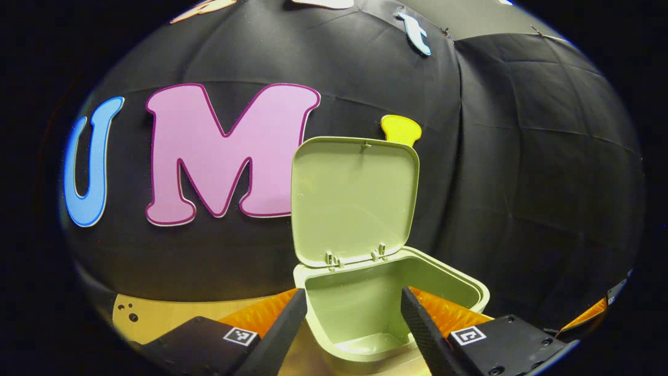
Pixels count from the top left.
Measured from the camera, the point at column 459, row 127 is 0.699 m away.
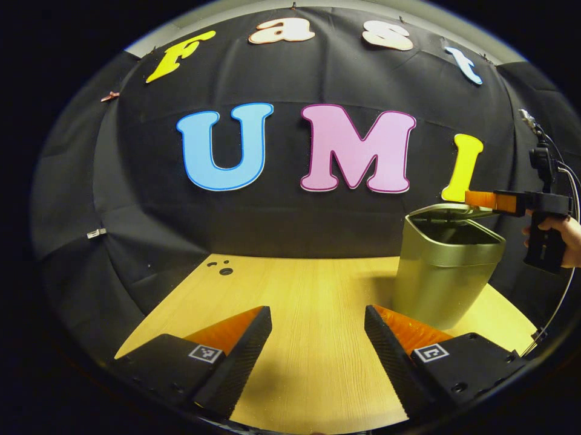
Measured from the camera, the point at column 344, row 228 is 0.631 m away.
